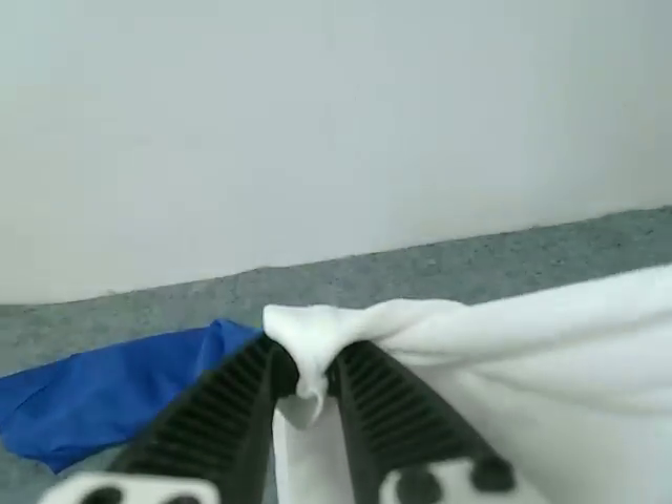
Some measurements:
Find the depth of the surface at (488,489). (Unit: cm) 7
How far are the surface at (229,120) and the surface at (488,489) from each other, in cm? 43
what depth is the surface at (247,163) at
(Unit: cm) 48
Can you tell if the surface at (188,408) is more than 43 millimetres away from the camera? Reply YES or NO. YES.
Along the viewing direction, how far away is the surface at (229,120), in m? 0.45
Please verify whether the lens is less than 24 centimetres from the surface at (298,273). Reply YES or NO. NO.
